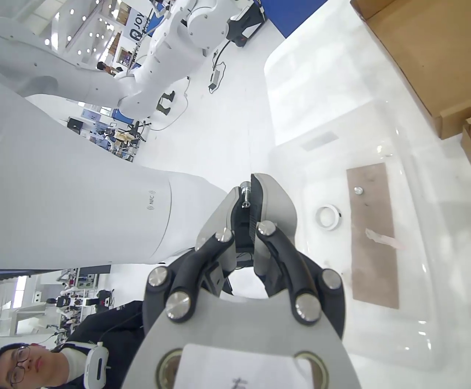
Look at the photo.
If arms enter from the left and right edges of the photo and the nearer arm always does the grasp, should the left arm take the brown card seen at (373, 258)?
no
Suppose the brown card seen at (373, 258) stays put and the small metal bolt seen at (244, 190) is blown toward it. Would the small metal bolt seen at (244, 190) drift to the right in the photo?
yes
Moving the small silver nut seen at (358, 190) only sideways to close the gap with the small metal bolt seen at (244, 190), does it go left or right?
left
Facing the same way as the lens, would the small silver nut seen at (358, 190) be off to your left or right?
right
